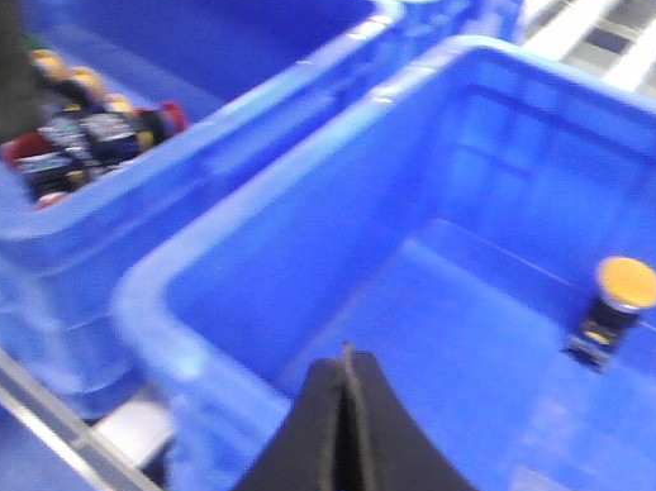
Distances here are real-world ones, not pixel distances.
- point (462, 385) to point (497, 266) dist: 0.116 m.
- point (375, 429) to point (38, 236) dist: 0.221 m.
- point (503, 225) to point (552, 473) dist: 0.188 m.
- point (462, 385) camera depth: 0.420 m.
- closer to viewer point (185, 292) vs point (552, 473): Point (185, 292).
